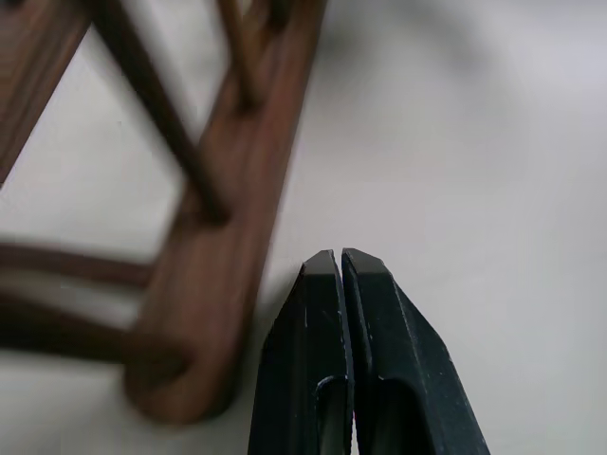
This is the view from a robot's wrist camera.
closer to camera: the spot at pixel (238, 278) or the spot at pixel (429, 339)?
spot at pixel (429, 339)
is the spot at pixel (220, 287) nearer to camera compared to the spot at pixel (231, 129)
Write 1 for yes and 0 for no.
1
Is the spot at pixel (404, 332) more distant from the camera than 2.8 cm? Write 1 for yes and 0 for no.
1
depth from camera for the spot at pixel (326, 73)
In centimeters, please. Just the number.
13.9
